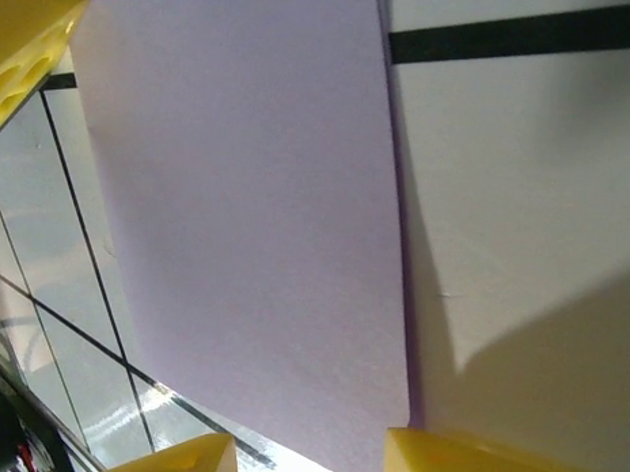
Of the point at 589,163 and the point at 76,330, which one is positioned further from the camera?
the point at 76,330

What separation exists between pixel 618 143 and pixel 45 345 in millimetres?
289

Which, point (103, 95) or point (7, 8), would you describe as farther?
point (103, 95)

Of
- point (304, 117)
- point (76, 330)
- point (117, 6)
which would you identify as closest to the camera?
point (304, 117)

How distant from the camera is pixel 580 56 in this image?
56mm

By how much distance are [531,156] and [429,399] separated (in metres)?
0.045

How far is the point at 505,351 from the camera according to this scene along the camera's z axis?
0.075m

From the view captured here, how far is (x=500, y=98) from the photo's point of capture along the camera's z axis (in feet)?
0.208

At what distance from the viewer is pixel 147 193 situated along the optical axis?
0.435 ft

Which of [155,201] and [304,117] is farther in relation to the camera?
[155,201]

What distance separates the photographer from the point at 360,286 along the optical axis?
9.1cm

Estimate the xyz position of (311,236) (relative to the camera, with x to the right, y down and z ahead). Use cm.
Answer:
(-0.1, 0.0, 9.5)

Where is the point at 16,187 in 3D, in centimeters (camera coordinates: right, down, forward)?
(-11.9, -1.9, 21.0)

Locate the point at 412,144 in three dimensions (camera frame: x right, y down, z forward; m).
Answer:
(0.013, -0.012, 0.074)

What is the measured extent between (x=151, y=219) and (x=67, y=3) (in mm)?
52

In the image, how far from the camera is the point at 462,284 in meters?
0.076

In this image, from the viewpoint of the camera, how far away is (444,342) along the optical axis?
82mm

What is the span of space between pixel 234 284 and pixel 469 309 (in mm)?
58

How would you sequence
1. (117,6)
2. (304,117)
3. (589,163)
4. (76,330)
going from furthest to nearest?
1. (76,330)
2. (117,6)
3. (304,117)
4. (589,163)

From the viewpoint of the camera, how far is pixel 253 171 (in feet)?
0.329

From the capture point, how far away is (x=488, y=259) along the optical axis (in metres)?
0.072

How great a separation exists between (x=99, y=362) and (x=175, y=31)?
0.525 feet

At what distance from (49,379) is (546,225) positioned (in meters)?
0.307
